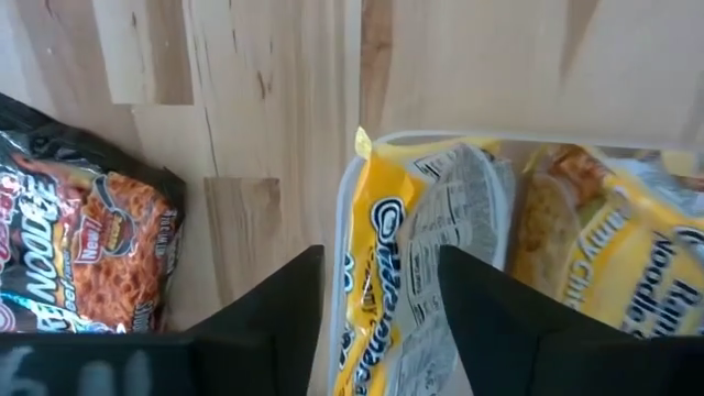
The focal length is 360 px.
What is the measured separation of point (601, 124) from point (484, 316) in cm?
16.9

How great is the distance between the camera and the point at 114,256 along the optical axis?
0.587 ft

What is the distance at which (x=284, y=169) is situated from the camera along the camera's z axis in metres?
0.20

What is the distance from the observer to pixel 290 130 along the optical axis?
19.3 centimetres

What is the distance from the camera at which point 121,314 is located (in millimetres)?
185

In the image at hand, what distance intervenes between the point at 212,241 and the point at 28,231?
0.09m

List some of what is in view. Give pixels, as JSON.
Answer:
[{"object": "yellow noodle packet", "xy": [380, 235]}, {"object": "tub", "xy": [440, 140]}]

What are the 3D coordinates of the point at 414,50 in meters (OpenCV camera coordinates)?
(0.030, -0.076, 0.180)

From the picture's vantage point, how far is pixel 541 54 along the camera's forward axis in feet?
0.59

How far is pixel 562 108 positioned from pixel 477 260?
140 millimetres

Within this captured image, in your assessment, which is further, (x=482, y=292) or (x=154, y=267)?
(x=154, y=267)

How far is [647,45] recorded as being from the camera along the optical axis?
0.18 m

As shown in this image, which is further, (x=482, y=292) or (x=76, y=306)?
(x=76, y=306)

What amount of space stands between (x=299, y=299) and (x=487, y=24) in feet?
0.55

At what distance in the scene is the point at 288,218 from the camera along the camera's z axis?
0.21m

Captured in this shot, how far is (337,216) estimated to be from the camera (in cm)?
20.8

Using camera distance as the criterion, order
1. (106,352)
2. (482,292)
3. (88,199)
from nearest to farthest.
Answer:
(106,352), (482,292), (88,199)

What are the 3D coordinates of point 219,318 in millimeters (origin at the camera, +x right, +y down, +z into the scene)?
(-24, 21, 62)
